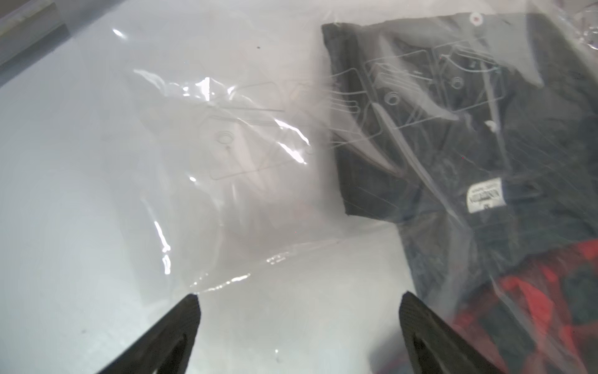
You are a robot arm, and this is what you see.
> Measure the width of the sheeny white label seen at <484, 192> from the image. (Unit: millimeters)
About 20 millimeters
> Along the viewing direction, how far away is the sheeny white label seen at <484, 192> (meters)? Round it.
About 0.16 meters
